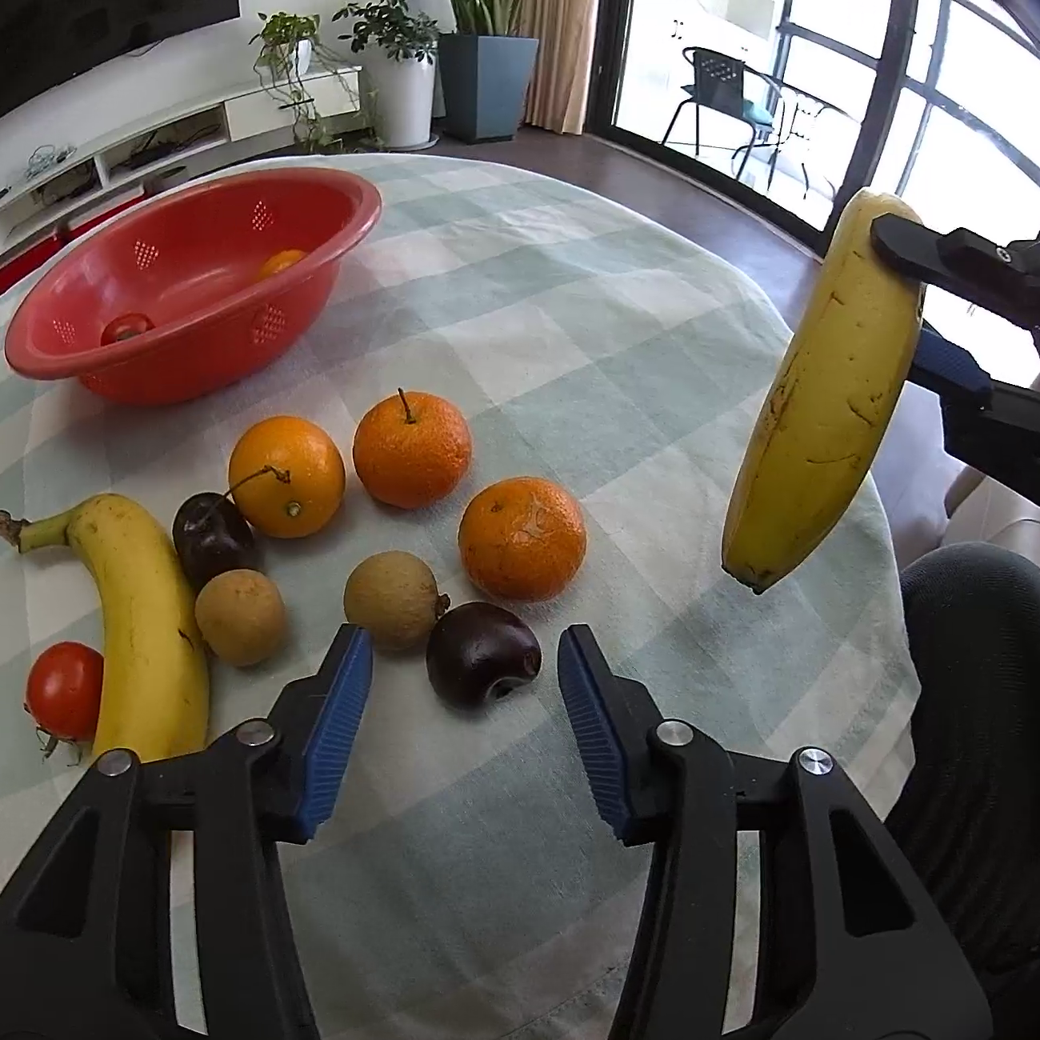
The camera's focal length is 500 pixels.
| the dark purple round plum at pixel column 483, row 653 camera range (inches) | 4.9 |
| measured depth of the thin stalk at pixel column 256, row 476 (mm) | 138 |
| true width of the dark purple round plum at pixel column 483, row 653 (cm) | 3.0 |
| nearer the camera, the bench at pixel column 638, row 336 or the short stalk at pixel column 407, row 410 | short stalk |
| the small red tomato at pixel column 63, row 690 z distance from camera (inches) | 4.1 |
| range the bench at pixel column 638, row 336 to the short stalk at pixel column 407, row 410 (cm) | 13.9 |
